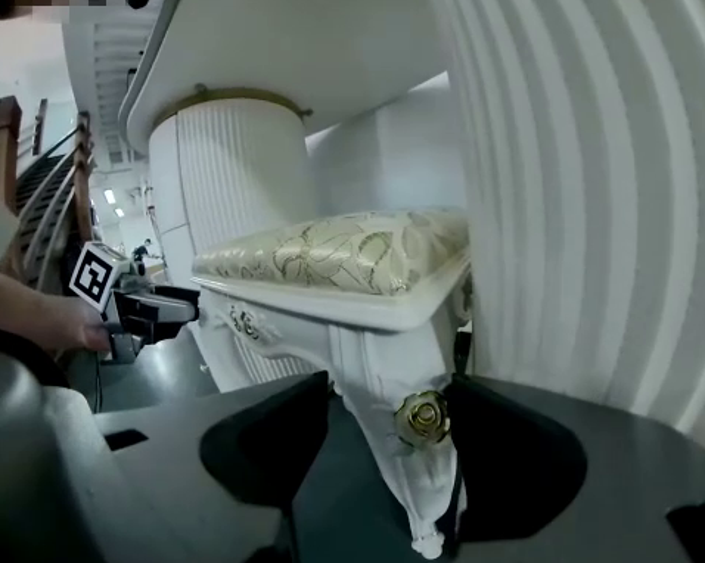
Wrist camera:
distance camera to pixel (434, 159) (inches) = 18.8
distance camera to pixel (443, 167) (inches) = 18.6
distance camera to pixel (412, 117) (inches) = 18.4
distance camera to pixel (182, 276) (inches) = 15.2
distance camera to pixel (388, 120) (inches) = 20.0
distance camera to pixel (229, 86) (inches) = 12.1
